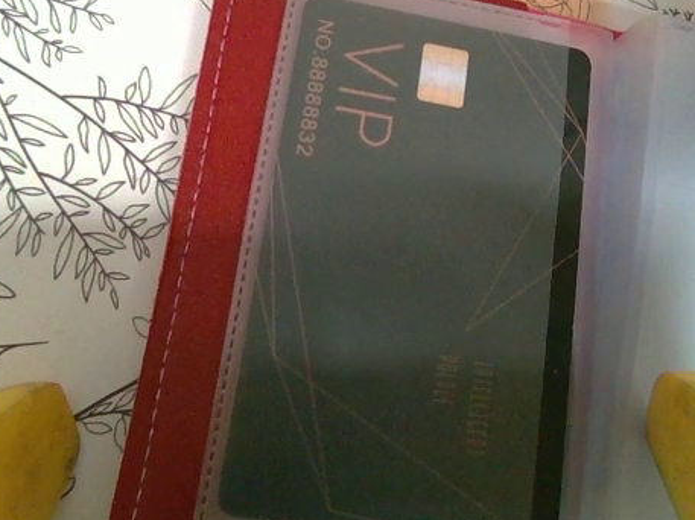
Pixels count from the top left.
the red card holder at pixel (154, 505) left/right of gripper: left
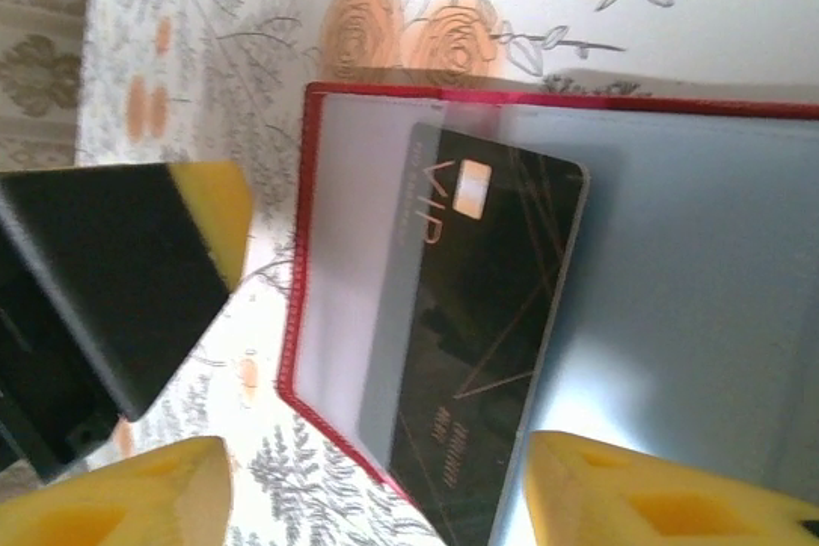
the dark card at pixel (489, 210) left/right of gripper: right
